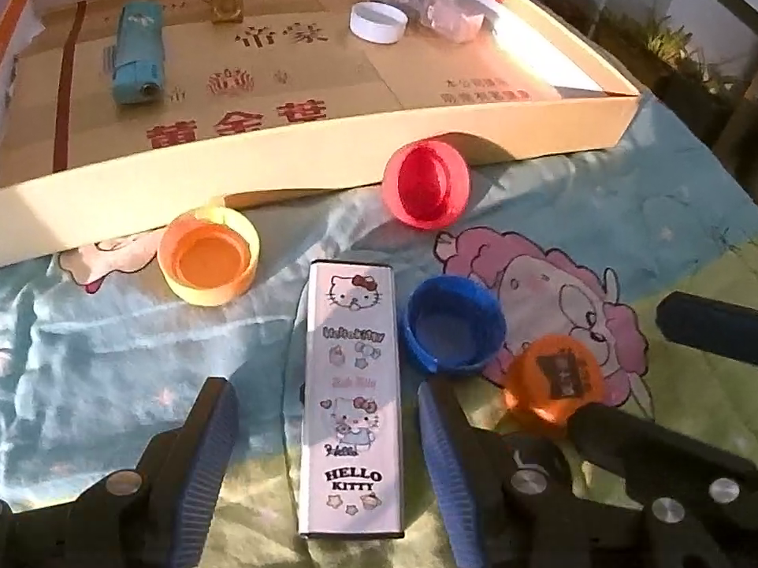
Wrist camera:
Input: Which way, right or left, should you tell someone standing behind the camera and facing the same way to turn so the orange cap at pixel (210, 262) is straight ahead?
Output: Left
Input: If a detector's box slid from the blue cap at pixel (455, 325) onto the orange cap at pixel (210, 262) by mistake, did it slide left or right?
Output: Left
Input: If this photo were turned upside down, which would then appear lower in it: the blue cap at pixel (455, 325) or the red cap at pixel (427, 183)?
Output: The red cap
